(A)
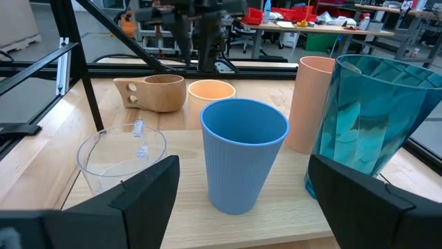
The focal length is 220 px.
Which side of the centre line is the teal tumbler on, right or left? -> Right.
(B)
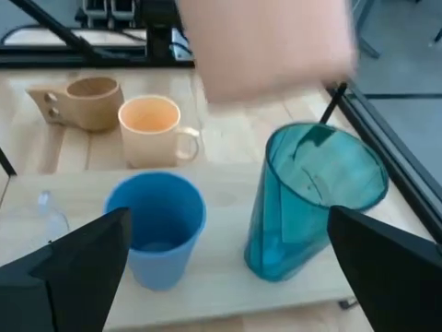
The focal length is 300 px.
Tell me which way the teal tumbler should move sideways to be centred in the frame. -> Left.
